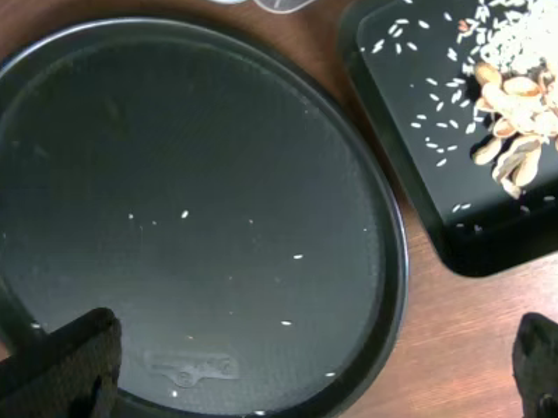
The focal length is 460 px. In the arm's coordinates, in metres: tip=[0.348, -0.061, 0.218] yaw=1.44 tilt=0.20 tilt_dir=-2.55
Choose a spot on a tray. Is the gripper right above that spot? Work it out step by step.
Tray: at (491, 234)
Spot straight below the gripper: (360, 132)
Offset right in the image ≈ 0.092 m
Offset up in the image ≈ -0.071 m
Image right, in the arm's axes = (cos(yaw), sin(yaw)) = (cos(1.44), sin(1.44)) = (0.130, 0.991)
Image up, in the arm's axes = (-sin(yaw), cos(yaw)) = (-0.991, 0.130)
Move = offset right * image right + offset up * image up = 0.092 * (0.130, 0.991) + (-0.071) * (-0.991, 0.130) = (0.082, 0.082) m
Target = tip + move = (0.348, -0.061) + (0.082, 0.082) = (0.430, 0.021) m
Length of the move = sqrt(0.082^2 + 0.082^2) = 0.116 m
Lined up (within 0.02 m)? 0.116 >= 0.02, so no
